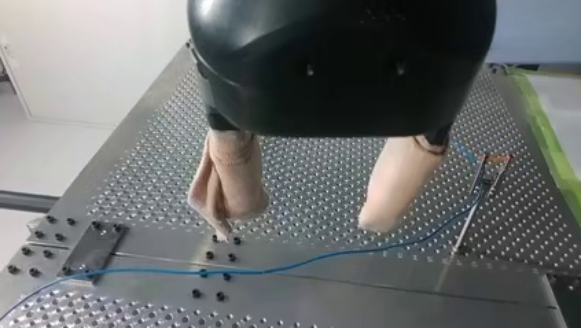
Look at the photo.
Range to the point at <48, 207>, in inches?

26.5 inches.

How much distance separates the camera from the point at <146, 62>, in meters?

1.708 meters.

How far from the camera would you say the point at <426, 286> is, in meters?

0.532 meters.

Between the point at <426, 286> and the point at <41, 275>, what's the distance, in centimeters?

49.0 centimeters.

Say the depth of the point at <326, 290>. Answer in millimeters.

523 millimeters.

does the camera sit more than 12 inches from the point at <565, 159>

Yes.

